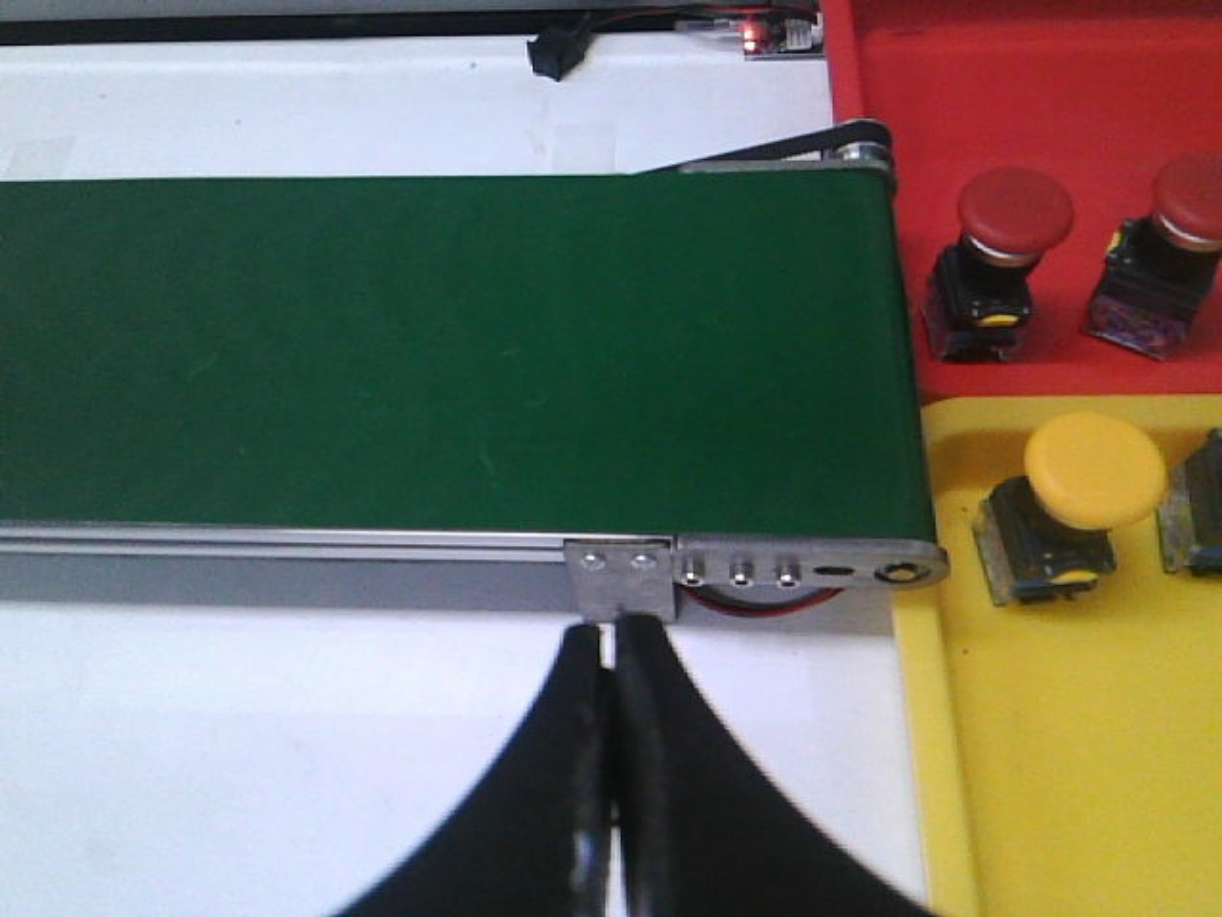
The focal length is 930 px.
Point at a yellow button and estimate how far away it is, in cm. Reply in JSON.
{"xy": [1096, 472], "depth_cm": 26.4}
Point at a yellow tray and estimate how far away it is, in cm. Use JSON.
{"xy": [1066, 717], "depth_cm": 30.3}
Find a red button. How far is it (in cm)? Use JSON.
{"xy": [1016, 211], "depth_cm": 31.3}
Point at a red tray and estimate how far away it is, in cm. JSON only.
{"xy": [1089, 94], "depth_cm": 43.9}
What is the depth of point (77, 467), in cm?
30.1
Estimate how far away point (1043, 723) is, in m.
0.302
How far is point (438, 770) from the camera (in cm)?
31.5
